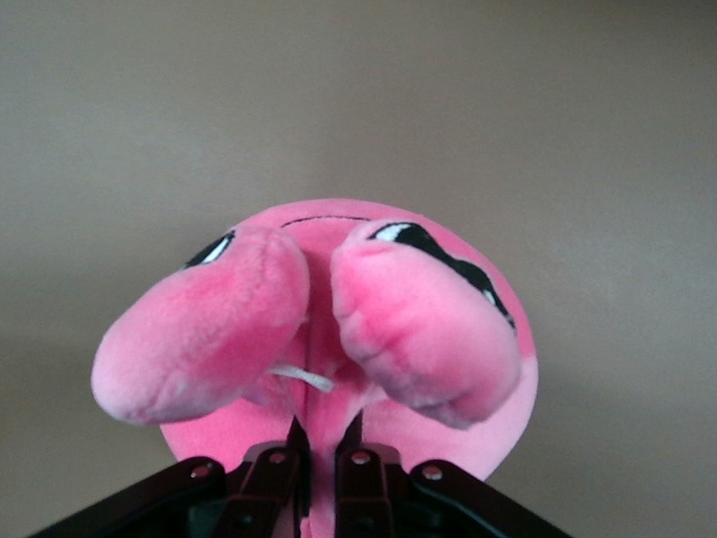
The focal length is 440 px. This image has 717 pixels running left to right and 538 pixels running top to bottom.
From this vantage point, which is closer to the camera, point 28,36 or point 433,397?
point 433,397

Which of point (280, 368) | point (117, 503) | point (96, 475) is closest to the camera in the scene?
point (117, 503)

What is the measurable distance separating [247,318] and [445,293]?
0.051 m

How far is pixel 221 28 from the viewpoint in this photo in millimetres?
288

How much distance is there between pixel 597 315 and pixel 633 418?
73 millimetres

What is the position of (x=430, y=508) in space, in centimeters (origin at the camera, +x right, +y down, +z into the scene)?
(1.7, 5.7, 10.4)

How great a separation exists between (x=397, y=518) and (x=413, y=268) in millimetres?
63

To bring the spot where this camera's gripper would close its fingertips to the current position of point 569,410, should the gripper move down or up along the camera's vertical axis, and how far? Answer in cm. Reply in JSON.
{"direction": "down", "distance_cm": 3.3}

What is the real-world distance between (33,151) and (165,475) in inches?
10.91

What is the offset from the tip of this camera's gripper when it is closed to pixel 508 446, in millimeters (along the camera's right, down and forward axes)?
(78, 21, 33)

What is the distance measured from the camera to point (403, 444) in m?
0.160

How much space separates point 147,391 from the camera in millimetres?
98

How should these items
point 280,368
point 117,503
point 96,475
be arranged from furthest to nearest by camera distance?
point 96,475 > point 280,368 > point 117,503

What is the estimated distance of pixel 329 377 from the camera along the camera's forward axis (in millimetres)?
132

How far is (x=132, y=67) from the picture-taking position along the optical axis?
28.7 cm

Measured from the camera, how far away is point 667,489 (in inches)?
11.26

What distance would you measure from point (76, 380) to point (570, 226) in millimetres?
343

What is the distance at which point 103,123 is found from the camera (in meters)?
0.286

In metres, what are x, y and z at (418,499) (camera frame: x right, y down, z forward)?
(0.014, 0.056, 0.106)

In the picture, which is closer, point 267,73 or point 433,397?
point 433,397

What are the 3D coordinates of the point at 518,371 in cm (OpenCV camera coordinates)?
(3.9, 2.5, 10.9)

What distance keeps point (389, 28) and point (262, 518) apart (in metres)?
0.296

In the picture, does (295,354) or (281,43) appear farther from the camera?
(281,43)

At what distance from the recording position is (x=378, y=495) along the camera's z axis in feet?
0.328

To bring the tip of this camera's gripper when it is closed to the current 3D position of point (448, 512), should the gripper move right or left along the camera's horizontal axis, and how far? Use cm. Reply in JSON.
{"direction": "right", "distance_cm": 3.1}

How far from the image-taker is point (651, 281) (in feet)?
0.947

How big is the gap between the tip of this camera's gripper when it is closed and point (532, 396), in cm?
10.0
